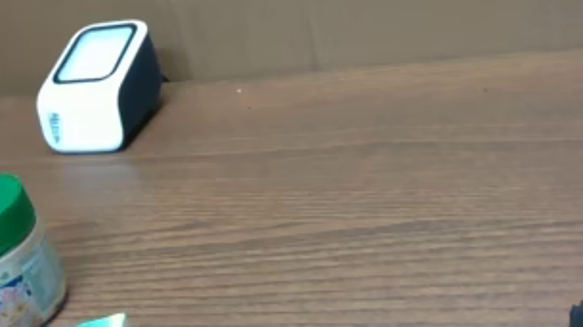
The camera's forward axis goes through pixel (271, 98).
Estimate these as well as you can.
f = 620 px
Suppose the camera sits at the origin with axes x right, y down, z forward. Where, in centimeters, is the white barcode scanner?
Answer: (-15.8, 0.3, 56.1)
